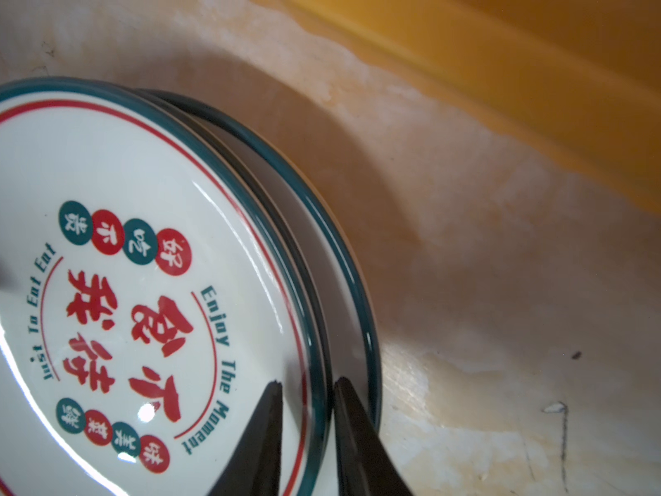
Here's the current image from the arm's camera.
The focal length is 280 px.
Using depth, how far is pixel (363, 176) from pixel (503, 89)?
1. 0.103 m 2. 0.024 m 3. 0.050 m
Answer:
3
Depth to pixel (363, 176), please.
1. 0.107 m 2. 0.178 m
Answer:
1
Distance of pixel (429, 197) relative to pixel (499, 339)?
1. 0.104 m 2. 0.055 m 3. 0.194 m
Answer:
2
Pixel (503, 89): more than 0.04 m from the lens or not?
1. Yes 2. No
Answer:
1
Distance from pixel (485, 203) to pixel (276, 319)?
1. 0.047 m 2. 0.081 m
Answer:
2
